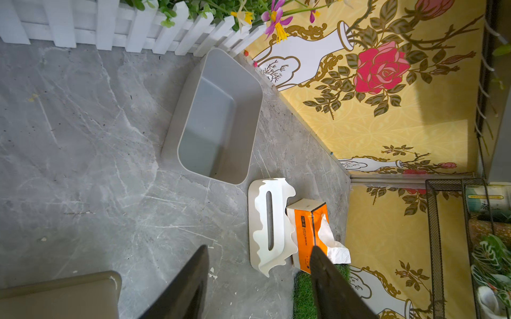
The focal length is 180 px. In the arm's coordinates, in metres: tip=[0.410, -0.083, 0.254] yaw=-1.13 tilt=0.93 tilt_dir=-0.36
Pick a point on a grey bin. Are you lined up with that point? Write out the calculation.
Grey bin: pixel (218, 119)
Going straight down, the gripper lands at: (144, 206)
Gap right in the picture ≈ 0.123 m
Gap up in the picture ≈ 0.155 m
Picture right, in the arm's axes = (cos(yaw), sin(yaw)) = (cos(-1.13), sin(-1.13)) = (0.427, -0.904)
Picture up, in the arm's axes = (-sin(yaw), cos(yaw)) = (0.904, 0.427)
Move = gap right · picture right + gap up · picture up = 0.123 · (0.427, -0.904) + 0.155 · (0.904, 0.427) = (0.193, -0.045) m
Target = tip + move = (0.410, -0.083) + (0.193, -0.045) = (0.603, -0.128) m
Distance to move = √(0.193² + (-0.045)²) = 0.198 m
Lined up (within 0.02 m)? 0.198 ≥ 0.02, so no
